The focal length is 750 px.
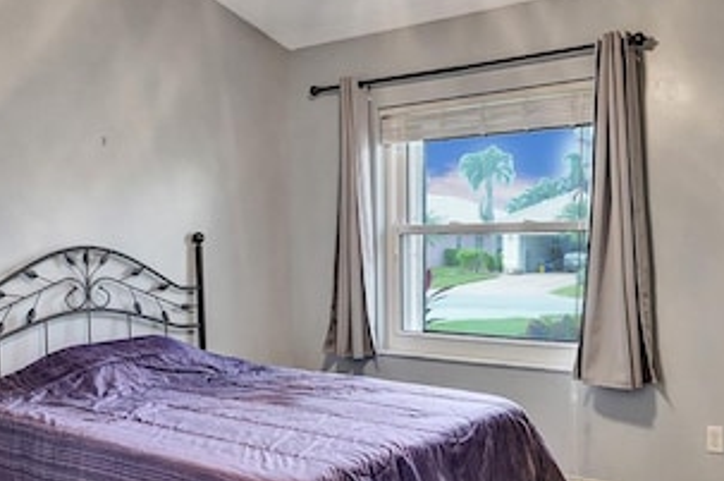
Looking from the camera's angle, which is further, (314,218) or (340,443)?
(314,218)

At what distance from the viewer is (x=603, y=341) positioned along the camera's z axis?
11.0 feet

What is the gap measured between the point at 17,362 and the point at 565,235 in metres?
2.60

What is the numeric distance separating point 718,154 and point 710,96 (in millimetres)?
248

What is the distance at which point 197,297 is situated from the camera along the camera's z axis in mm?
4088

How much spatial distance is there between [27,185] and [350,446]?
2035 millimetres

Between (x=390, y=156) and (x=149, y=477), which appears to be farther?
(x=390, y=156)

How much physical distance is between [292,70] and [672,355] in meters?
2.72

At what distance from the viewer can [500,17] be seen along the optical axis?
3.77 meters

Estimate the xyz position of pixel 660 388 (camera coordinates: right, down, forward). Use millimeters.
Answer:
(1339, 662, 3314)

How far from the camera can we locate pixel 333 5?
406 centimetres

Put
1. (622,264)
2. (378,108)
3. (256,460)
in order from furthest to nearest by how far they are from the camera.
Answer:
1. (378,108)
2. (622,264)
3. (256,460)

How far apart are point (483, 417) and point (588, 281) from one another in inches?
42.7

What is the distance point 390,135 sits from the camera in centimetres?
423

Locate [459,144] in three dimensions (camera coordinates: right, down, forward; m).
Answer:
(0.54, -0.52, 4.09)

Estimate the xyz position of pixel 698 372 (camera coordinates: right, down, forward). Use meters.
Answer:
(1.47, 0.57, 3.21)

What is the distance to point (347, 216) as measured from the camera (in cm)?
421

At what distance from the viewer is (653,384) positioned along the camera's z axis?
332 centimetres

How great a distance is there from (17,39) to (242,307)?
1.80 metres

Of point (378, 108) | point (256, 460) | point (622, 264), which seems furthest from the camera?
point (378, 108)

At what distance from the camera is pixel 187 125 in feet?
13.3

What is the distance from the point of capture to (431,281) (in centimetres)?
423

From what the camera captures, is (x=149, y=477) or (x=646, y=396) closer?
(x=149, y=477)
